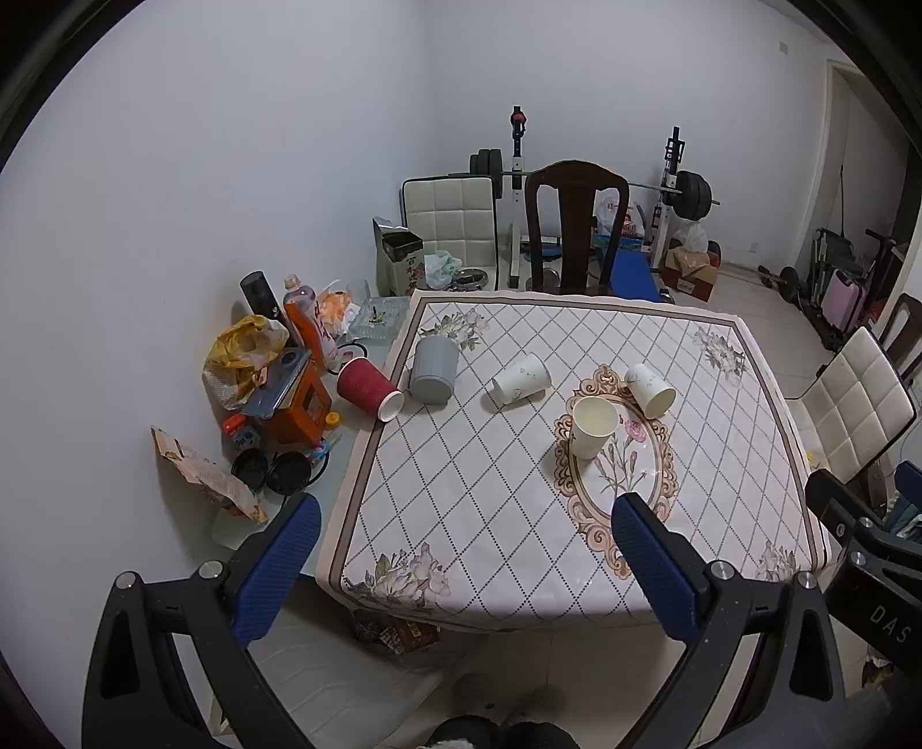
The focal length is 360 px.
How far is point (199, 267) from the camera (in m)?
0.474
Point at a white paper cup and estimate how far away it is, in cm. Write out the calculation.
Location: (520, 381)
Opposite edges: (509, 364), (525, 398)
Apparent size = √((525 − 509)² + (398 − 364)²) = 38 px
Real size ≈ 6.6 cm
Distance from the camera = focal length × real size ÷ apparent size = 360 × 6.6 ÷ 38 = 62.5 cm
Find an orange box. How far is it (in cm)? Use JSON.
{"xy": [291, 404], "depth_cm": 53.5}
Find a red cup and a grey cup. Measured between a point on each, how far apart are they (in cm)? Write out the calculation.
Red cup: at (367, 389), depth ≈ 60.3 cm
Grey cup: at (434, 378), depth ≈ 60.1 cm
Gap in the image plane ≈ 11.8 cm
Depth gap = 60.3 − 60.1 = 0.2 cm
Total distance = √(gap in the image plane² + depth gap²) = √(11.8² + 0.2²) = 11.8 cm
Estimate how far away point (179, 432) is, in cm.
46.0
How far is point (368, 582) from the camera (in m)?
0.449
